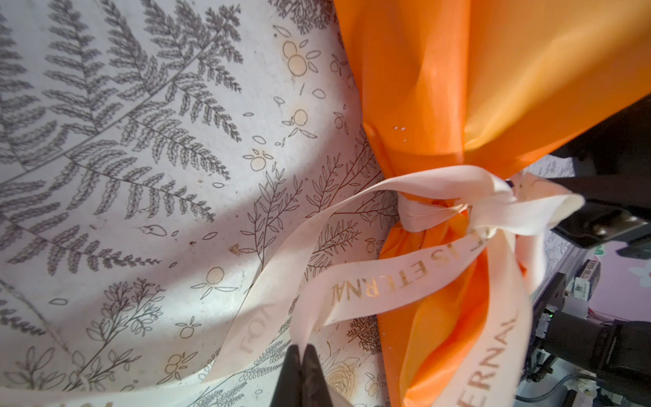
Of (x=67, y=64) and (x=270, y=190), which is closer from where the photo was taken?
(x=67, y=64)

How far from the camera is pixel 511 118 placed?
0.13 m

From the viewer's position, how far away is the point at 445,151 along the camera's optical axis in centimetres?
12.8

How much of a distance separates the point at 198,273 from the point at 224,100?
2.98 inches

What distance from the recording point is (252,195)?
4.98 inches

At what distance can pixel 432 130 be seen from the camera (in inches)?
4.80

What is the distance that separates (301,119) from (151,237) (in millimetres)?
91

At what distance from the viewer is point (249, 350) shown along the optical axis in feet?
0.43

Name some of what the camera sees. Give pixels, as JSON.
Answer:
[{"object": "ribbon", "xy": [382, 284]}]

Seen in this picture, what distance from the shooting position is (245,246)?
5.01 inches

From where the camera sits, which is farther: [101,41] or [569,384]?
[569,384]

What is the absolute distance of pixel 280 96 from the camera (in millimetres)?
130

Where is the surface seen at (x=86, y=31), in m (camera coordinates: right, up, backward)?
(-0.084, 0.057, -0.083)

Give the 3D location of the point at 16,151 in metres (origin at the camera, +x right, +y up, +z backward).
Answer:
(-0.102, 0.017, -0.075)

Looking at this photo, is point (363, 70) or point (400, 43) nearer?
point (400, 43)

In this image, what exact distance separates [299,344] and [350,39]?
133 millimetres

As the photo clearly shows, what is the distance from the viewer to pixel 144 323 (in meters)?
0.10

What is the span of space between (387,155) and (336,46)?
0.212 ft
